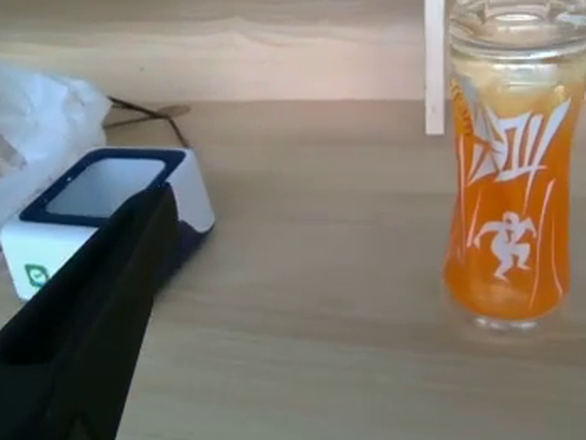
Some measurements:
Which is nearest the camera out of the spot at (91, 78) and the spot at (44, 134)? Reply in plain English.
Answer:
It's the spot at (44, 134).
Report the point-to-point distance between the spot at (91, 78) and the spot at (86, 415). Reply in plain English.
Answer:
The distance is about 76.8 cm.
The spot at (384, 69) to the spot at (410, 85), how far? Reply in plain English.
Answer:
The distance is about 3.4 cm.
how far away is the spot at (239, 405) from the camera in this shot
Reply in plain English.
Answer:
29.6 cm from the camera.
